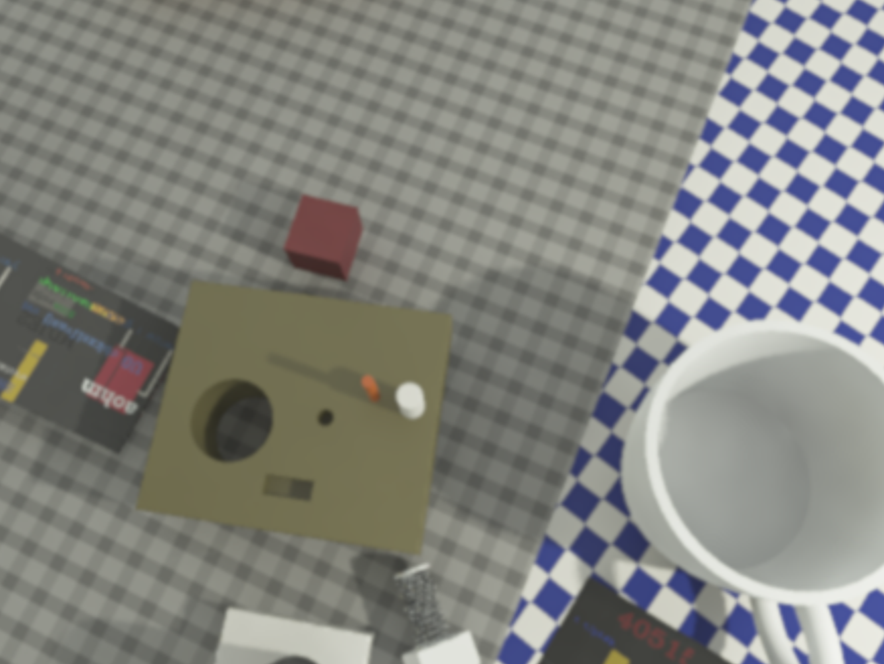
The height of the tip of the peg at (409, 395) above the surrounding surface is 2 centimetres.
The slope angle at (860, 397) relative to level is 88°.
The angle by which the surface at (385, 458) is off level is 0°.
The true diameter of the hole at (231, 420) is 3 centimetres.
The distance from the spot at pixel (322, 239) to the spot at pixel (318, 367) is 6 centimetres.
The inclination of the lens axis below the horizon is 74°.
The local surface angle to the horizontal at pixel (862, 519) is 86°.
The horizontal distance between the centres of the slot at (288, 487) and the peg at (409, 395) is 6 centimetres.
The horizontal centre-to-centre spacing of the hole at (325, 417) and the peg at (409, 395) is 4 centimetres.
